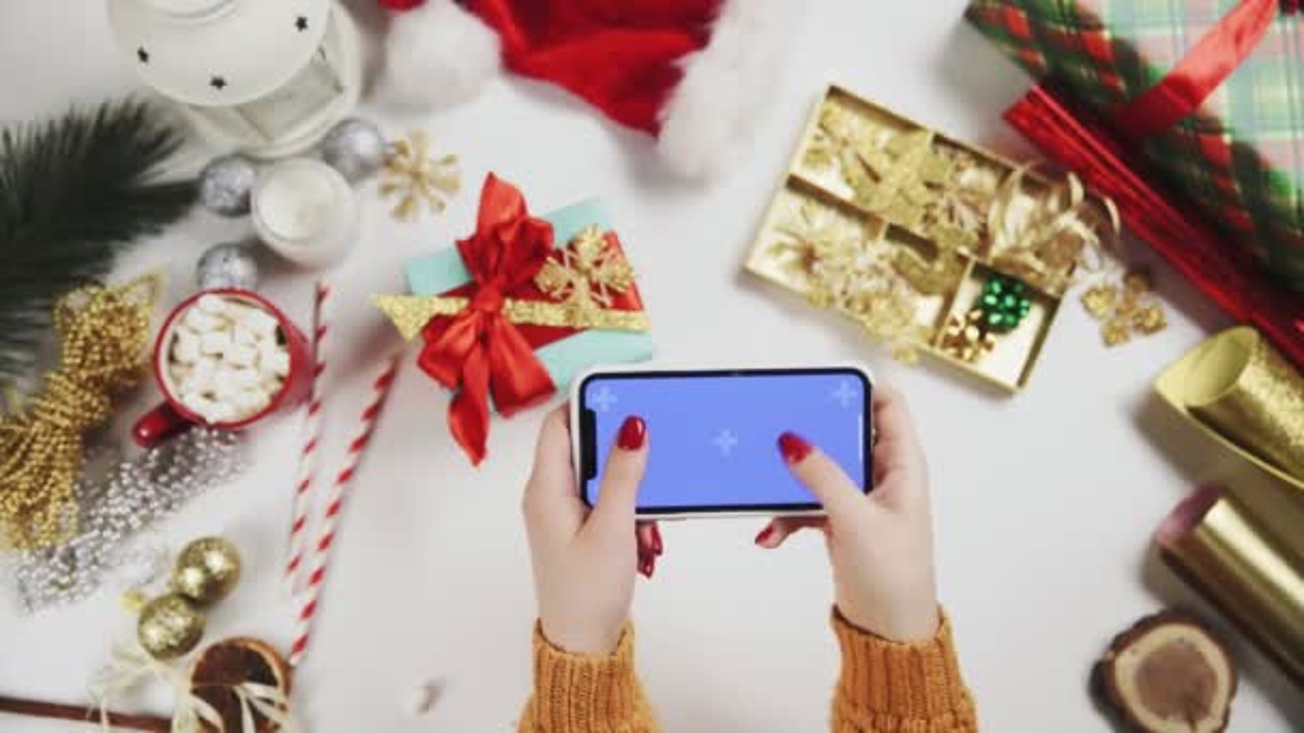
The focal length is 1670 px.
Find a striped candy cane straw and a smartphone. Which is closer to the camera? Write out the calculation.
Striped candy cane straw: at (337, 506), depth ≈ 99.7 cm
Smartphone: at (723, 434), depth ≈ 85.4 cm
Compare the depths: 85.4 < 99.7
Closer to the camera: smartphone
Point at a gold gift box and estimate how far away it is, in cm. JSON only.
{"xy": [906, 236], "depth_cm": 102.2}
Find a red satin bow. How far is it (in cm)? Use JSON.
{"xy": [483, 322], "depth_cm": 96.1}
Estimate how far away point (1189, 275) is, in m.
1.008
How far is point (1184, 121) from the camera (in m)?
0.955
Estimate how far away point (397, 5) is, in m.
1.010
